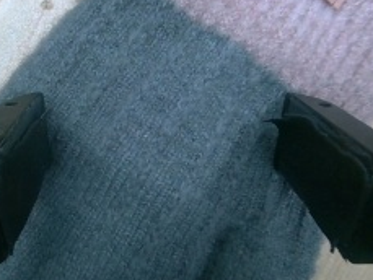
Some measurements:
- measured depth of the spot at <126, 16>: 10cm
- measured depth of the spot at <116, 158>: 10cm
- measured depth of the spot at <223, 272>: 10cm
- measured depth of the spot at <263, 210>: 10cm
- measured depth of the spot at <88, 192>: 9cm
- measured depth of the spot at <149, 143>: 10cm
